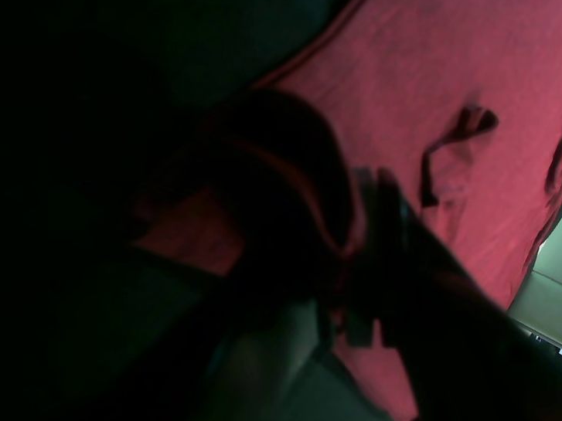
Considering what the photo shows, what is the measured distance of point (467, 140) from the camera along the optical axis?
0.759 feet

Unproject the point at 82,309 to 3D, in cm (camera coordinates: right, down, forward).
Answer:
(-4.8, 2.4, 11.2)

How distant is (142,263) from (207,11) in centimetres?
6.7

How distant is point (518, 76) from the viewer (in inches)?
10.26

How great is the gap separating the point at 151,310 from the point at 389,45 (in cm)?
12.7

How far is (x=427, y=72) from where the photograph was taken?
18.6cm

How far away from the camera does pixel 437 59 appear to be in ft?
0.616

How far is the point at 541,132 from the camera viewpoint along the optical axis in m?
0.353

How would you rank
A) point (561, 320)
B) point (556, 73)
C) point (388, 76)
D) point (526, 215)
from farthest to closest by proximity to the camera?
point (561, 320), point (526, 215), point (556, 73), point (388, 76)

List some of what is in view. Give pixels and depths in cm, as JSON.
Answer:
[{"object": "red cloth", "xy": [452, 49], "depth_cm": 19.3}]

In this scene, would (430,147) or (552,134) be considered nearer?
(430,147)

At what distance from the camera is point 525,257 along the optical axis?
55.7cm

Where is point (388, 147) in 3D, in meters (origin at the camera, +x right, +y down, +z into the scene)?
(0.049, -0.029, 0.186)

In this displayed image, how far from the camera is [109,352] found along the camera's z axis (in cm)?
12.1

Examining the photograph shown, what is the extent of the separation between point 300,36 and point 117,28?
54mm

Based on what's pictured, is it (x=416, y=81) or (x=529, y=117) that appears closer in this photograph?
(x=416, y=81)

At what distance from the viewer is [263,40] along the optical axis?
0.407 feet

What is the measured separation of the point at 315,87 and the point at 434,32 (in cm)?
7.5
